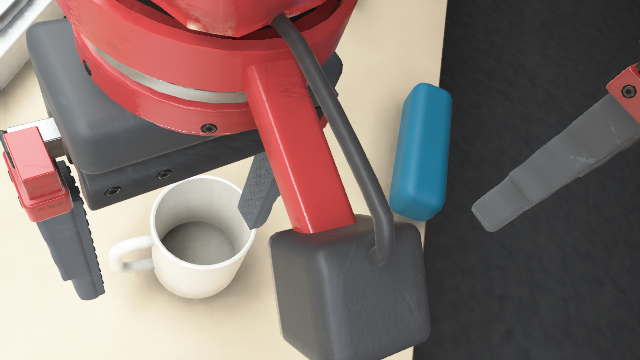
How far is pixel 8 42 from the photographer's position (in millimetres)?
499

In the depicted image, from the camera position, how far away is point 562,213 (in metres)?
1.734

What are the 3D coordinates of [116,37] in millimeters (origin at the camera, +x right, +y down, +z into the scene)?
(-39, -27, 90)

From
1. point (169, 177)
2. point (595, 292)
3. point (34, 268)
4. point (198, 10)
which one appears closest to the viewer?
point (198, 10)

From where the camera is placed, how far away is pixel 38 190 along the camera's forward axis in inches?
5.28

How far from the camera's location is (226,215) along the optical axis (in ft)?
1.561

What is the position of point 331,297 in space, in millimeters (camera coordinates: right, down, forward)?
(2, 20, 79)

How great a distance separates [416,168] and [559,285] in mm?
1266

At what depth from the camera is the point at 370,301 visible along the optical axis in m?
0.082

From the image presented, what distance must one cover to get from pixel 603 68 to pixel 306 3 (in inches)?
105.74

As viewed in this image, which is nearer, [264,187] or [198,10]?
[198,10]

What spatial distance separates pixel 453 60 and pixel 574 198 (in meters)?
0.733

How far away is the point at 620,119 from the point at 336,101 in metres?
0.142

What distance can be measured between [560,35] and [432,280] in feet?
5.364

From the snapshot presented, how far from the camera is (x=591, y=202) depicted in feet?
5.942

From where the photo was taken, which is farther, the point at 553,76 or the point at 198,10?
the point at 553,76

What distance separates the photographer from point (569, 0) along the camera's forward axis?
256.8cm

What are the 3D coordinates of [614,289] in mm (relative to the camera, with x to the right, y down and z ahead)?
(1018, 378, 1625)

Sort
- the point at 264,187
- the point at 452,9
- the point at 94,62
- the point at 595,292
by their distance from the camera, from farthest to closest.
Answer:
the point at 452,9, the point at 595,292, the point at 264,187, the point at 94,62

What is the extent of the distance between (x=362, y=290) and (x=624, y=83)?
14.2cm

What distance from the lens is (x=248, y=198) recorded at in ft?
0.842

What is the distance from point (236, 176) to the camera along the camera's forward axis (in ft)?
1.796
